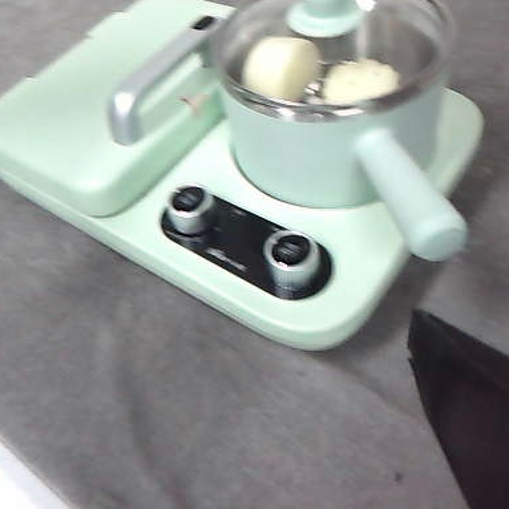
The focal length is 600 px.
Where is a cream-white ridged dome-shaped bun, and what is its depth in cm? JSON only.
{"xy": [283, 64], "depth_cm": 42.8}
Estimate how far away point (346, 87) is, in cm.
41.1
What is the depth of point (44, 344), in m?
0.449
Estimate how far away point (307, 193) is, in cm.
41.2
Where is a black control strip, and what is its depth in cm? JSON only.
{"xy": [233, 243], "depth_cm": 41.1}
